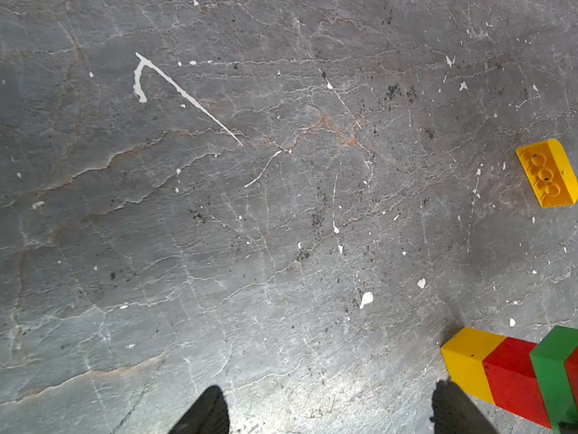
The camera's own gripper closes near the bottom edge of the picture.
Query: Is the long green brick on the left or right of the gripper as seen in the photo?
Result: Right
